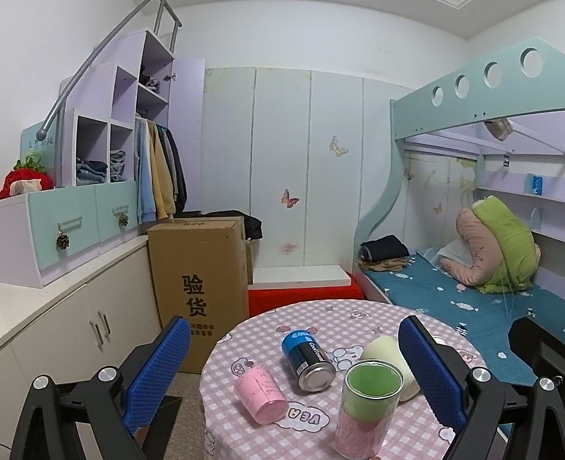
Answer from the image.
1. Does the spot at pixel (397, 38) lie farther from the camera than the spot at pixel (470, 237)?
yes
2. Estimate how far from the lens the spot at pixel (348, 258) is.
6.5 feet
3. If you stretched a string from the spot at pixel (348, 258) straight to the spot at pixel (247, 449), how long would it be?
5.9 feet
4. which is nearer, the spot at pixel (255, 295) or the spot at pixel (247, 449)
the spot at pixel (247, 449)
